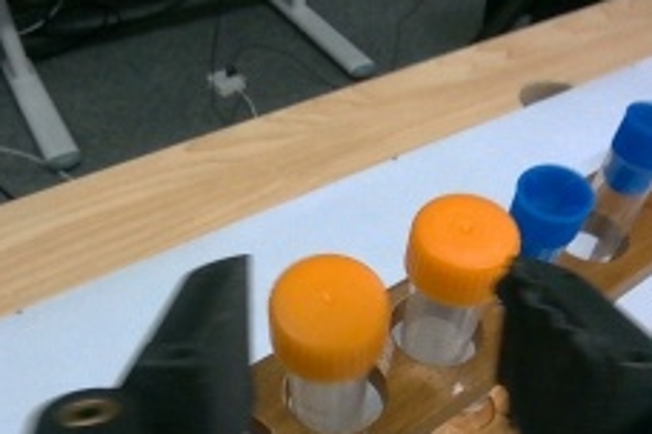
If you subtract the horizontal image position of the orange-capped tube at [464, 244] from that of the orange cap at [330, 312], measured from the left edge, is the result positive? No.
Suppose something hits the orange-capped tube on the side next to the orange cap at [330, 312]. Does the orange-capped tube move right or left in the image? Right.
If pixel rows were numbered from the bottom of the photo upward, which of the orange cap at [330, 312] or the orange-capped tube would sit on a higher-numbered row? The orange-capped tube.
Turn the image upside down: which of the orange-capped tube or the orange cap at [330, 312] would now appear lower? The orange-capped tube.
